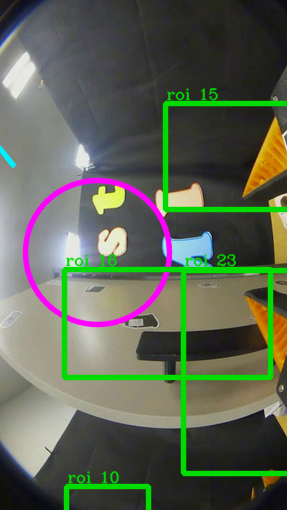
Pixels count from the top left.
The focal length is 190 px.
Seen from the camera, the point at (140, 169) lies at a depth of 113 cm.
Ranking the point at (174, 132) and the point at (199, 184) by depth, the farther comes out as the point at (199, 184).
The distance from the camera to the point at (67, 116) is 80 cm.
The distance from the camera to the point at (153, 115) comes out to 74 cm.
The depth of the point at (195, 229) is 98 cm.
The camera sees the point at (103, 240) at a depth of 123 cm.
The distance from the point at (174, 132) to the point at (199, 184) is 33 cm.
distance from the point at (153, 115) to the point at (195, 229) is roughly 66 cm
